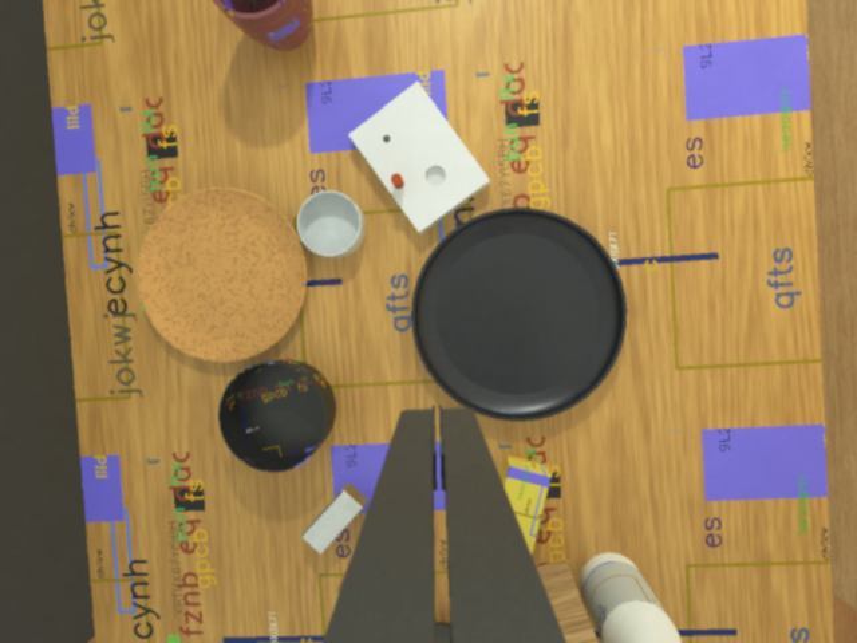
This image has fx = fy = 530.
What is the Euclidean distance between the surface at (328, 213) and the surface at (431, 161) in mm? approximately 100 mm
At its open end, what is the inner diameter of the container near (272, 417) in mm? approximately 89 mm
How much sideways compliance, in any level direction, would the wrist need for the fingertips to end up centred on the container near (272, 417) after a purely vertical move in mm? approximately 168 mm
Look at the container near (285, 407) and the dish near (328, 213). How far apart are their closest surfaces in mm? approximately 94 mm
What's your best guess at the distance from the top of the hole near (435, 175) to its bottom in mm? approximately 6 mm
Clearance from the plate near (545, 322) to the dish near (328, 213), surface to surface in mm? approximately 59 mm
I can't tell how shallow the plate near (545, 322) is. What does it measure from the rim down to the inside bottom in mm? approximately 13 mm
